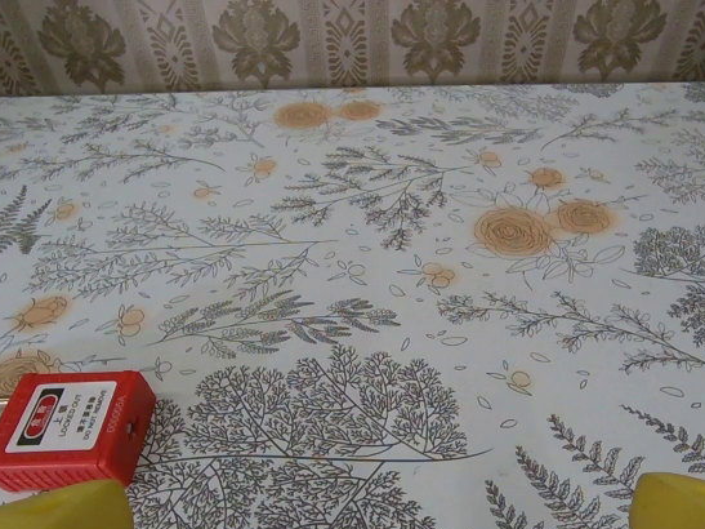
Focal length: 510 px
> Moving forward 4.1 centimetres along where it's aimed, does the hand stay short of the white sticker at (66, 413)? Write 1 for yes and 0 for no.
1
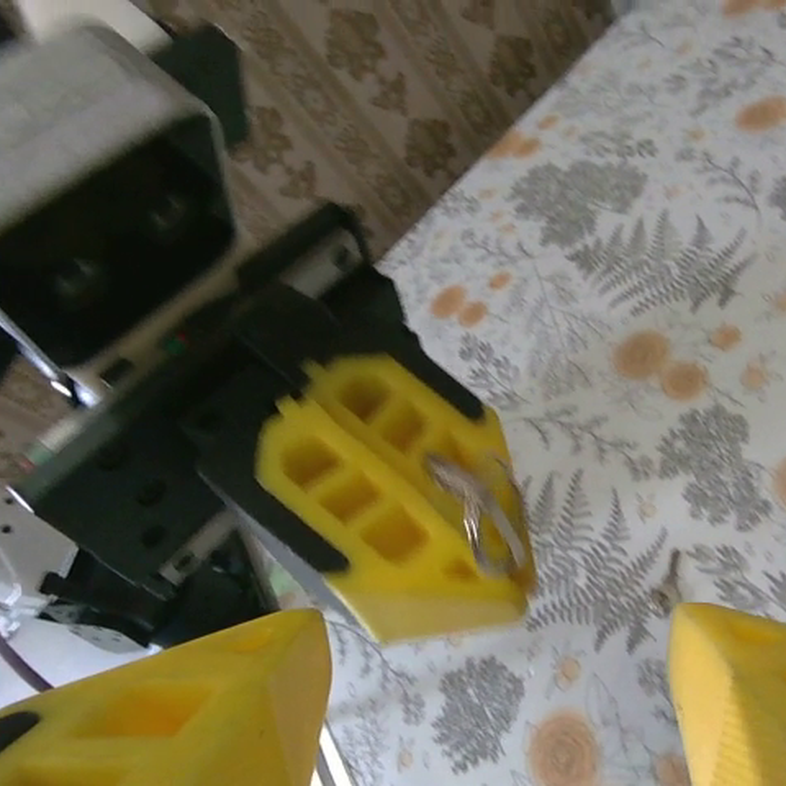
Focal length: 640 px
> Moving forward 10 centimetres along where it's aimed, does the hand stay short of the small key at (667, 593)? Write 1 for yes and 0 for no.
1
